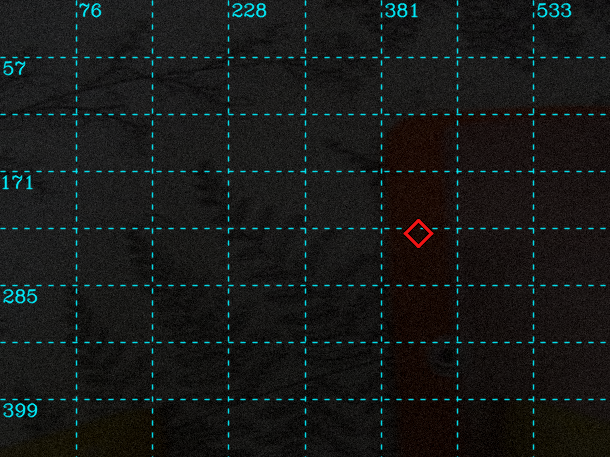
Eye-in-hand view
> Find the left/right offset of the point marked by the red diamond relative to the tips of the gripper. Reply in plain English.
2 centimetres right, approximately.
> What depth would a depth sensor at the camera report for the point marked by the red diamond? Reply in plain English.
Close to 10 centimetres.
